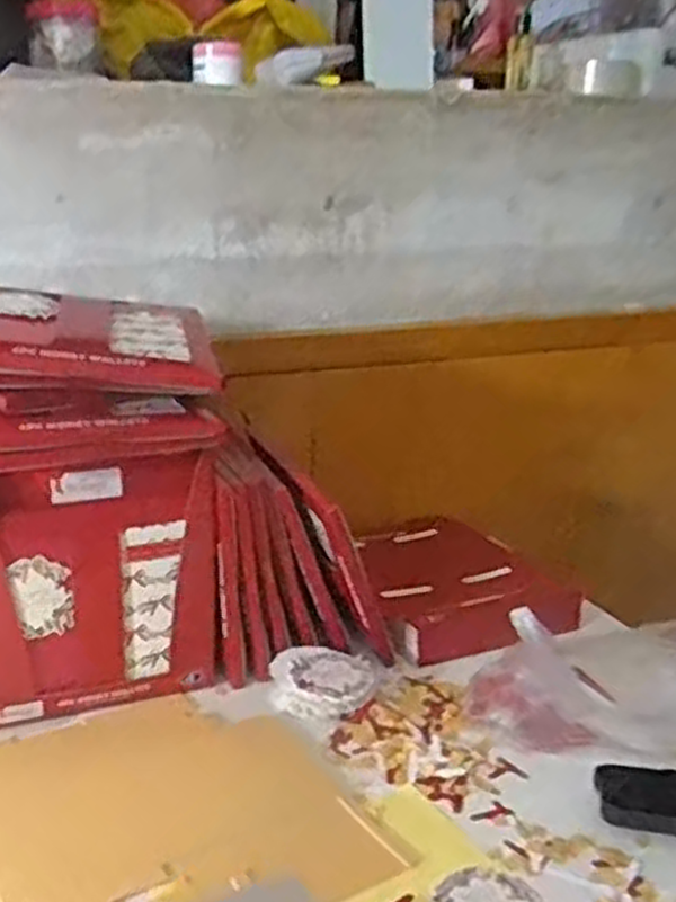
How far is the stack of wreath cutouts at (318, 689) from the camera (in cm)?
76.1
